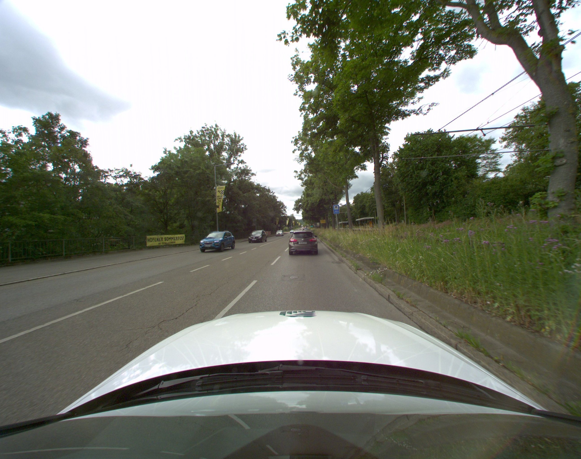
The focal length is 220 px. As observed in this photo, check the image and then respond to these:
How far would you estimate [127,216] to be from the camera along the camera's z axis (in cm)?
1886

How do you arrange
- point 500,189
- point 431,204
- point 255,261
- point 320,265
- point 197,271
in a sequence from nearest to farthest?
point 197,271 < point 320,265 < point 255,261 < point 500,189 < point 431,204

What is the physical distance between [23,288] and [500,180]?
30283 millimetres

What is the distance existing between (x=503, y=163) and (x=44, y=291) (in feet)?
127

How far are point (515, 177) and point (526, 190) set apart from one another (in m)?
2.53

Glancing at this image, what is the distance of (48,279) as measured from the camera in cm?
726

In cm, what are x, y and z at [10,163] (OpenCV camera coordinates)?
(-1578, -357, 1206)

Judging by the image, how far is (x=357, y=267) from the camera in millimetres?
7549

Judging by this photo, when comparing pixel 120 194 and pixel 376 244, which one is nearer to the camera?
pixel 376 244

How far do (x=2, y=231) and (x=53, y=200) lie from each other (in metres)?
2.75

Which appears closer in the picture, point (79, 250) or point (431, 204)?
point (79, 250)

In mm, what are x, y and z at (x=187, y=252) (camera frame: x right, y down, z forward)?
(-7918, 1744, 16133)

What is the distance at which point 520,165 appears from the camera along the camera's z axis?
2006 cm

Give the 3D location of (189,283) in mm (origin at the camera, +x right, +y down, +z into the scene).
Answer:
(-3096, 1598, 6391)

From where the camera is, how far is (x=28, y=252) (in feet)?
38.3

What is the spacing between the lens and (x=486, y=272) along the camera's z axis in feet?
9.09

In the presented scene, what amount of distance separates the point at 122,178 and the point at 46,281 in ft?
58.8

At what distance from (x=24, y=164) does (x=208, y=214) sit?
14.2m

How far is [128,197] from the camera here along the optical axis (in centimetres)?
1969

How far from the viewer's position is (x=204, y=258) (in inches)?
486

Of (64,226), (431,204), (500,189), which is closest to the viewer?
(64,226)

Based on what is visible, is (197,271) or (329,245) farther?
(329,245)

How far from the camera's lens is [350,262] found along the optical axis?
891 cm
